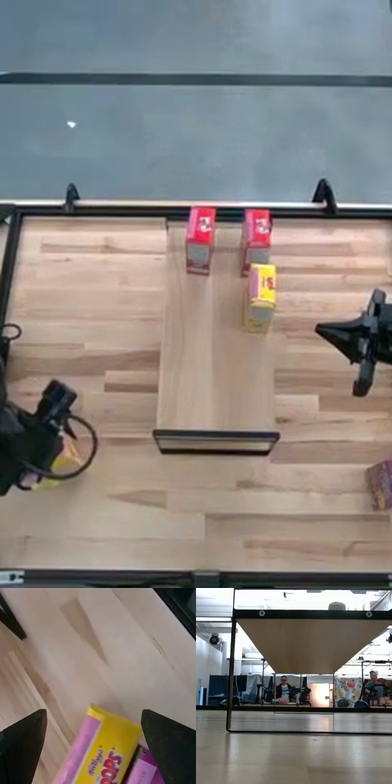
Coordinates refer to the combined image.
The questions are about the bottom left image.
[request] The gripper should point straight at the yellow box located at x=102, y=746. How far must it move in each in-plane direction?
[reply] Right by 5 millimeters, down by 22 millimeters
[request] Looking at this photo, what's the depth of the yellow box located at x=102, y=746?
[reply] 118 millimeters
